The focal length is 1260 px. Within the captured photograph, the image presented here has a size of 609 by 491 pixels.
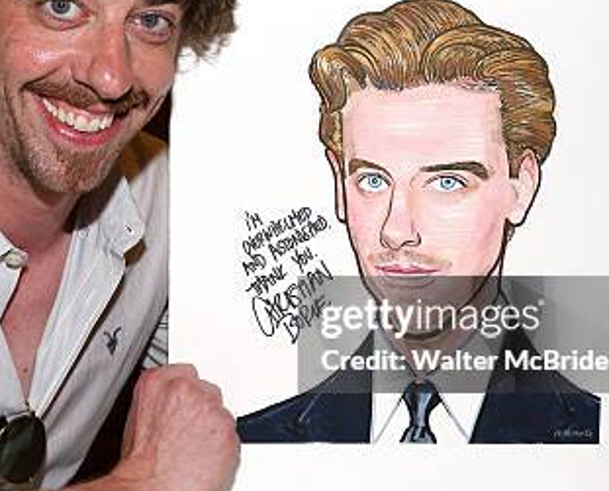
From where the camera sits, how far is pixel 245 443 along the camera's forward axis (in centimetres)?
131

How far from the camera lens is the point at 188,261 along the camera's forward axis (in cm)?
130

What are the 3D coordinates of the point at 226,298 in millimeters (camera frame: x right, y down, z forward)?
(-81, 55, 1309)

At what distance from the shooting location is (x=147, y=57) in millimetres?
1364

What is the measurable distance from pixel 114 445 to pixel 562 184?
1544 mm

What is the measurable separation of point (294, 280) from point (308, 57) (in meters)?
0.23

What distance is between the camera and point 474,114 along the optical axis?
4.31 ft

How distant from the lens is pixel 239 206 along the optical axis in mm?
1310

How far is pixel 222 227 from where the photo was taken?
131cm

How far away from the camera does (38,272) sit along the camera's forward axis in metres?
1.59

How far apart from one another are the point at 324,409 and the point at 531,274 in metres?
0.26

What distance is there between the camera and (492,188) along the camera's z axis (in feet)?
4.33

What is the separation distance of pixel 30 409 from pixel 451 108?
1.99 ft

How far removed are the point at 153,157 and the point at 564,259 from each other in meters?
0.63

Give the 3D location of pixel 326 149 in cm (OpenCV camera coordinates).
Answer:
(2, -10, 131)

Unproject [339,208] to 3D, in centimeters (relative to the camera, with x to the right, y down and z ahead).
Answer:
(4, -4, 132)

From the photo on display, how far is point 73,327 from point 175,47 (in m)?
0.39

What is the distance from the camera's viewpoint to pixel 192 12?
135cm
